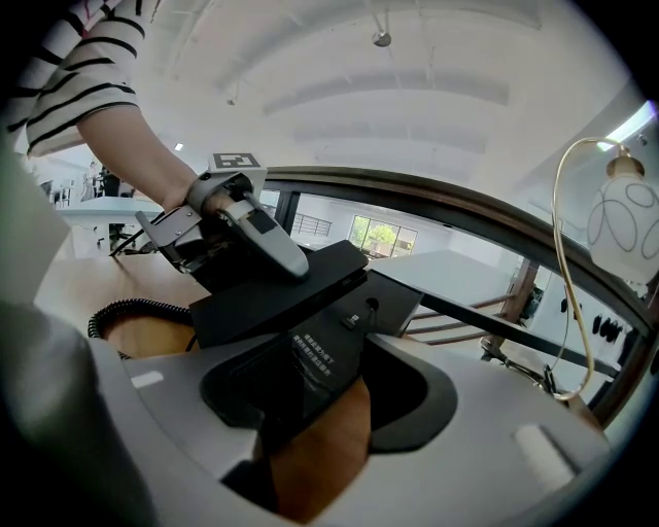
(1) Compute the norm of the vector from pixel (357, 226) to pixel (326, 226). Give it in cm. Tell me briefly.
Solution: Just about 174 cm.
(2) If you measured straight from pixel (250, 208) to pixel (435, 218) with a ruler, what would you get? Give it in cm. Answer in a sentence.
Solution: That's roughly 33 cm.
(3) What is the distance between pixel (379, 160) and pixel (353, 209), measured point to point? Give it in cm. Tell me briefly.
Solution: Close to 283 cm.
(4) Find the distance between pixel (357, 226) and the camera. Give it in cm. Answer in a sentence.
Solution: I'd say 714 cm.
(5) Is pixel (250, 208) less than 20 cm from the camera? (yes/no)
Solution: Yes
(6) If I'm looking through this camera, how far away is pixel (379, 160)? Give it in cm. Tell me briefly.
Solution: Close to 473 cm.
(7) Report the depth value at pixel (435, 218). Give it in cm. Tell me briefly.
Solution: Close to 28 cm.
